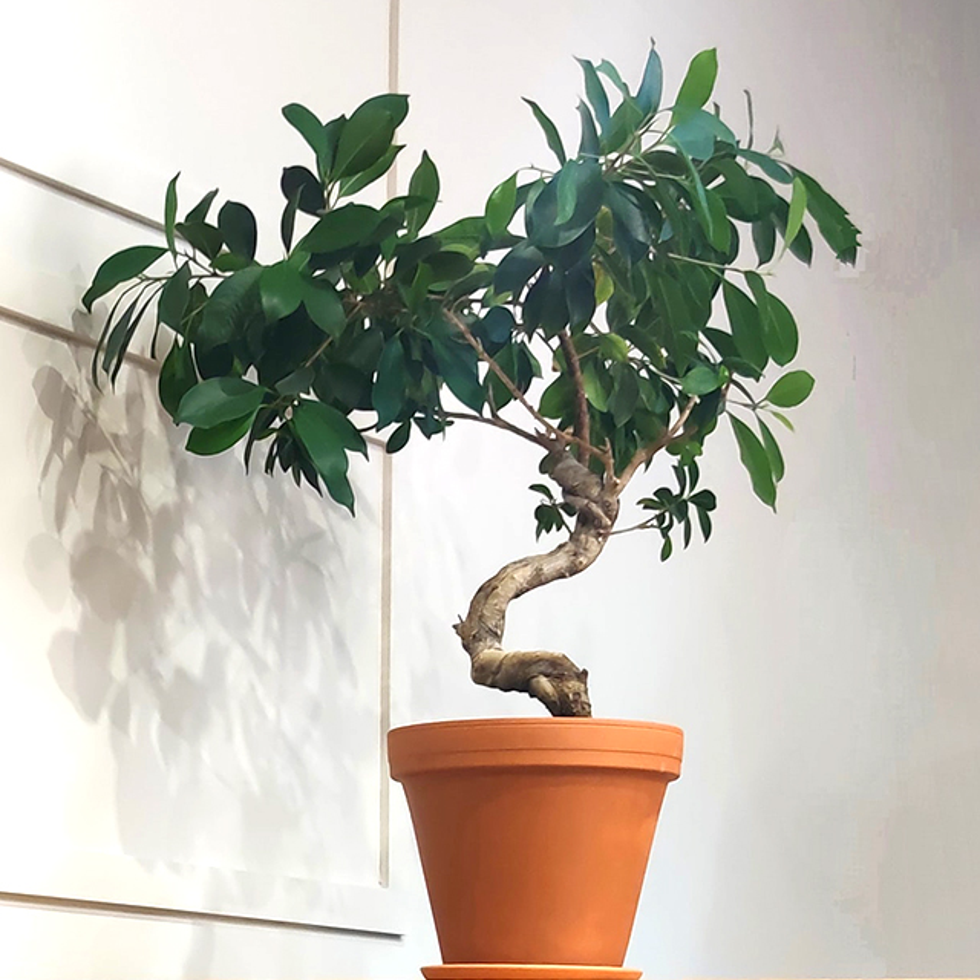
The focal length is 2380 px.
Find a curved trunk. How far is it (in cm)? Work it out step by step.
Location: (532, 576)
Edge pixels: (510, 689), (587, 469)
Size in pixels = sqrt((587 - 510)**2 + (689 - 469)**2) = 233 px
Physical size ~ 16.4 cm
Depth = focal length * physical size / size in pixels = 2380 * 16.4 / 233 = 167.5 cm
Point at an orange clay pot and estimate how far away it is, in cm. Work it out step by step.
Location: (533, 838)
Edge pixels: (512, 979), (555, 718)
Size in pixels = sqrt((555 - 512)**2 + (979 - 718)**2) = 265 px
Physical size ~ 17.5 cm
Depth = focal length * physical size / size in pixels = 2380 * 17.5 / 265 = 157.2 cm
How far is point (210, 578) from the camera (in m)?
1.865
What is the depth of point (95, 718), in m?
1.752
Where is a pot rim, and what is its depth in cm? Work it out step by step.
Location: (535, 746)
Edge pixels: (388, 743), (682, 743)
Size in pixels = 682 - 388 = 294 px
Physical size ~ 19.5 cm
Depth = focal length * physical size / size in pixels = 2380 * 19.5 / 294 = 157.9 cm
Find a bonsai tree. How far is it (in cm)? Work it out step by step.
Location: (499, 323)
Edge pixels: (101, 342), (855, 256)
Size in pixels = sqrt((855 - 101)**2 + (342 - 256)**2) = 759 px
Physical size ~ 52.5 cm
Depth = focal length * physical size / size in pixels = 2380 * 52.5 / 759 = 164.6 cm
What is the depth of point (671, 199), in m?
1.562
